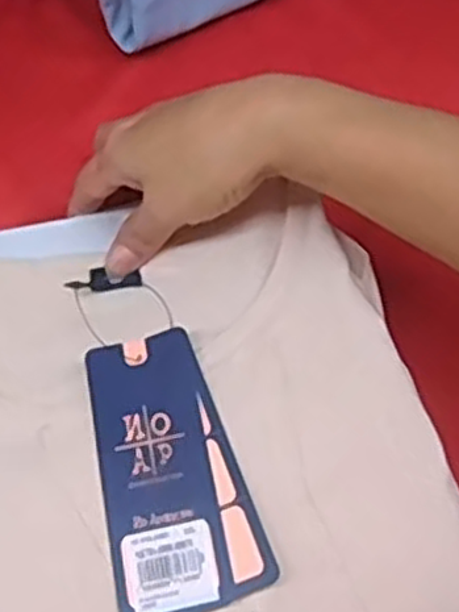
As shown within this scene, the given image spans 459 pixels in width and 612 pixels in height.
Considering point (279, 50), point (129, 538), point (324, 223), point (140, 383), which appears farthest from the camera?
point (279, 50)

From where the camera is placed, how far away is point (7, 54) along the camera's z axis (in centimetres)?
53.0

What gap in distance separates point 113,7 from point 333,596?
0.338m

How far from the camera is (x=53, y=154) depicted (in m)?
0.504

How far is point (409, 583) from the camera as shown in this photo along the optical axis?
0.324 meters

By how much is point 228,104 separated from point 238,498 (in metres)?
0.159

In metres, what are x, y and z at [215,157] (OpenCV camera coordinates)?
(-0.006, -0.062, 0.359)

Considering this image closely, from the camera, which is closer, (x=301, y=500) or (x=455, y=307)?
(x=301, y=500)

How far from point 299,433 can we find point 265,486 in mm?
27

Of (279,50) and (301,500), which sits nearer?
(301,500)

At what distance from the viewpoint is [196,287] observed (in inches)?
15.60

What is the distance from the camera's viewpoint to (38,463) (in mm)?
347

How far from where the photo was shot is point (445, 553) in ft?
1.083

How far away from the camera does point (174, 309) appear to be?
0.390 meters

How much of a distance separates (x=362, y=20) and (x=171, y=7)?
122 millimetres

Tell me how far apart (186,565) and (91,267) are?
0.166 metres

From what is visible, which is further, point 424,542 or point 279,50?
point 279,50

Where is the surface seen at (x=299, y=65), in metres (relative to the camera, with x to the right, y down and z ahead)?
(0.044, -0.150, 0.535)

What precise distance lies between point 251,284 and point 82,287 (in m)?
0.085

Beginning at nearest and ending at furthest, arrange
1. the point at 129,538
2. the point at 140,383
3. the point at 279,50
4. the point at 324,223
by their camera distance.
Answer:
the point at 129,538 → the point at 140,383 → the point at 324,223 → the point at 279,50

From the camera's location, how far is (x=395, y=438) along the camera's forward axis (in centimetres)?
34.6

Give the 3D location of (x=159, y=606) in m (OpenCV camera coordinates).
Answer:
(-0.026, 0.114, 0.313)

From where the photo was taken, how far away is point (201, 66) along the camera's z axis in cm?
52.6
